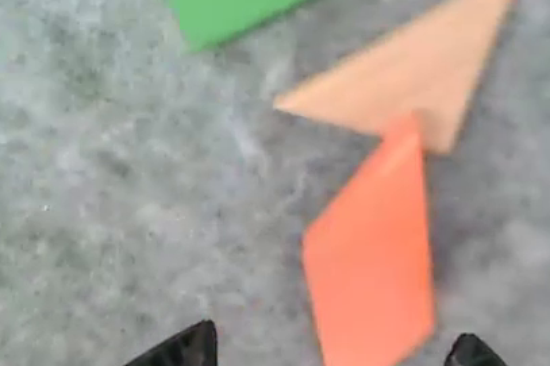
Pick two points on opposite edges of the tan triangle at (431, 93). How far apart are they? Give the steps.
Physical size ≈ 2.7 cm
Edge pixels: (394, 28), (457, 137)
Apparent size = √((457 - 394)² + (137 - 28)²) = 126 px
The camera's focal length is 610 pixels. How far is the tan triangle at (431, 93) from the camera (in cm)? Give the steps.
Depth = focal length · physical size / apparent size = 610 · 2.7 / 126 = 13.1 cm
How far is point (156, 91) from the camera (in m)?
0.132
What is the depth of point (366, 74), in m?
0.127
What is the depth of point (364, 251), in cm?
13.6
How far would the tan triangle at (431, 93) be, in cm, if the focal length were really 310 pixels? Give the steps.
Depth = focal length · physical size / apparent size = 310 · 2.7 / 126 = 6.6 cm
